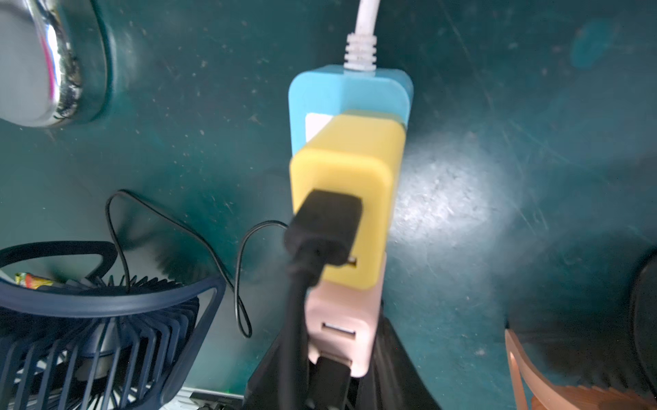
In this image, the depth of the surface at (241, 230) is roughly 0.186 meters.
As far as I can tell, the surface at (161, 45) is 0.130 meters from the camera.
The surface at (379, 206) and the surface at (578, 192) differ in depth, and the closer of them is the surface at (379, 206).
Measured point to point, the surface at (161, 45) and the surface at (241, 230) are 0.120 meters apart.
The direct distance between the surface at (320, 33) and the surface at (379, 206) works out to 0.090 meters.
Depth comparison of the surface at (137, 45) and the surface at (320, 33): the farther is the surface at (137, 45).
